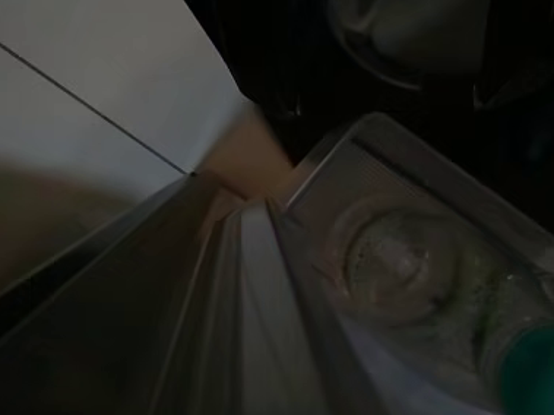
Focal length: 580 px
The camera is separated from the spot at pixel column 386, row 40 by 0.328m.
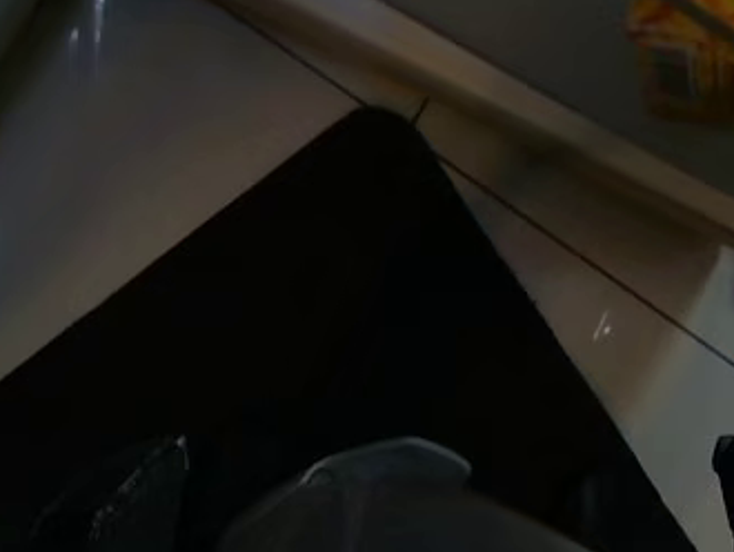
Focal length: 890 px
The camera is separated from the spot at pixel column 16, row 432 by 0.578m.
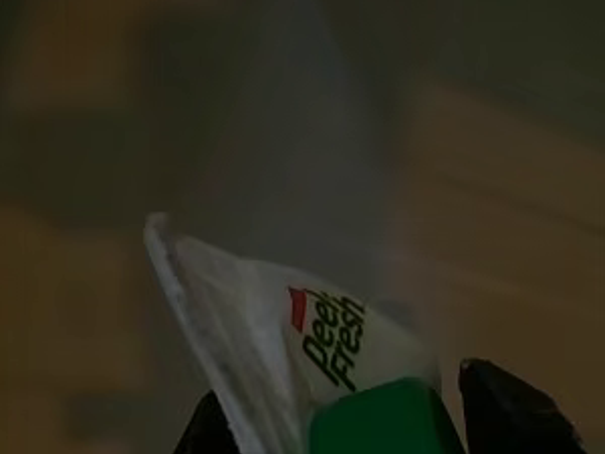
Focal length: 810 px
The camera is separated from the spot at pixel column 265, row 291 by 0.094m.
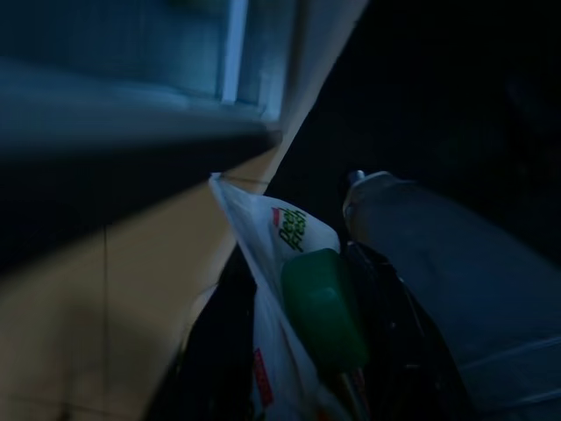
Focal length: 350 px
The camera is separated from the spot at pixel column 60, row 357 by 0.846m.
